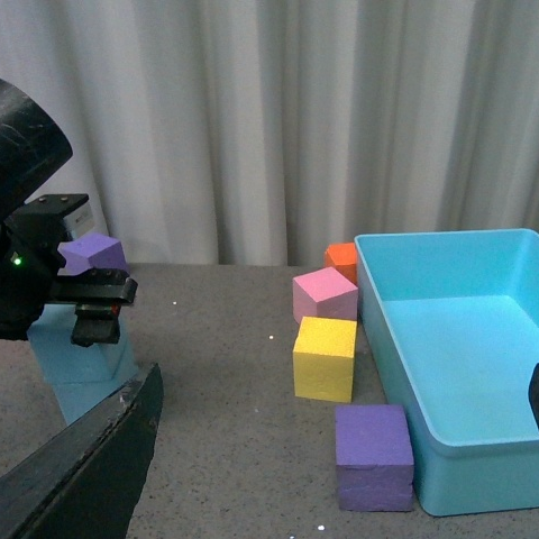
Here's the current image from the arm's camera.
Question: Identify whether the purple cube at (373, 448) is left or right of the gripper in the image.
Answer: right

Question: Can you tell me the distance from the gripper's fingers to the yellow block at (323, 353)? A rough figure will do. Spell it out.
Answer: thirty-three centimetres

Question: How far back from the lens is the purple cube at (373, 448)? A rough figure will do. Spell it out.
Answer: thirty-four centimetres

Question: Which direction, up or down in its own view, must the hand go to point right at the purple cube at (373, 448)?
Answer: down

